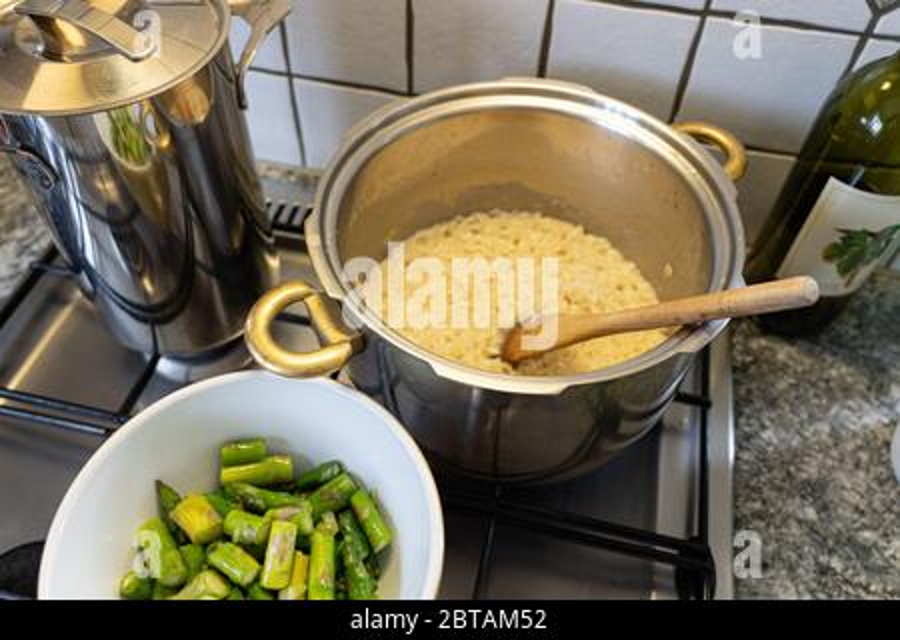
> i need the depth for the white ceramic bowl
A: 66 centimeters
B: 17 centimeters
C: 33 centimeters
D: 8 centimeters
A
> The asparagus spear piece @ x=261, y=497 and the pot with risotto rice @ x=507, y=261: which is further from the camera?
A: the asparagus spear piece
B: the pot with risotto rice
B
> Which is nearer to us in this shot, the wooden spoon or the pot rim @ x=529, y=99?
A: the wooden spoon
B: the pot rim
A
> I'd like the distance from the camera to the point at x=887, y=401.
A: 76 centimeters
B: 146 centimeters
A
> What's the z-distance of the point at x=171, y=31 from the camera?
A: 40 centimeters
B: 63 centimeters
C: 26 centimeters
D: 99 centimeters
B
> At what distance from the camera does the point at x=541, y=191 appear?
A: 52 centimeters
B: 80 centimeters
B
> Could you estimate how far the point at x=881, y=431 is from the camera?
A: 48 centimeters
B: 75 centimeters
B
